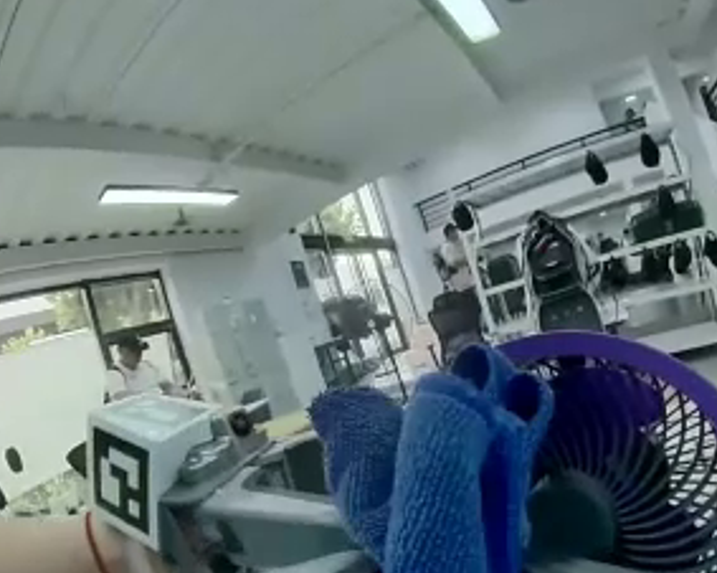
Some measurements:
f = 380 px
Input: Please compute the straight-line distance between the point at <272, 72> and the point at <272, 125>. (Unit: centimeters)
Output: 67.5 cm
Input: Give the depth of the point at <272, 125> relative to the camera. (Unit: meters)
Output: 3.280 m
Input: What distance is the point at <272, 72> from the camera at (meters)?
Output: 2.627 m
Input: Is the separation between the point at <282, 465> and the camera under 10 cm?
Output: no
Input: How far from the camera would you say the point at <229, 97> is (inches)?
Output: 108.8 in
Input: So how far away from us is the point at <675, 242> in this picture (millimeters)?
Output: 2223 mm
